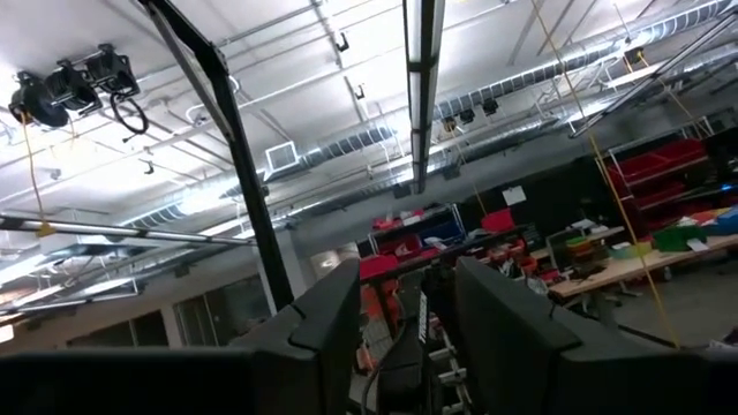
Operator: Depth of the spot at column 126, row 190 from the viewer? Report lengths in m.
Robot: I'd say 4.034 meters.
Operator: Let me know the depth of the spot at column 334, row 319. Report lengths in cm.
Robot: The spot at column 334, row 319 sits about 6.8 centimeters away.
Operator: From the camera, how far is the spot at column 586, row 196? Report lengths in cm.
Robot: The depth is 453.5 centimeters.
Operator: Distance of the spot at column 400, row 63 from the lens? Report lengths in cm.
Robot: It's 358.2 centimeters away.
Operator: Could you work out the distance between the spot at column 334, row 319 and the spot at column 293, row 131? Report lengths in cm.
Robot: About 420.8 centimeters apart.
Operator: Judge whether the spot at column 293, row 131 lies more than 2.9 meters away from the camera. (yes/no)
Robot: Yes.
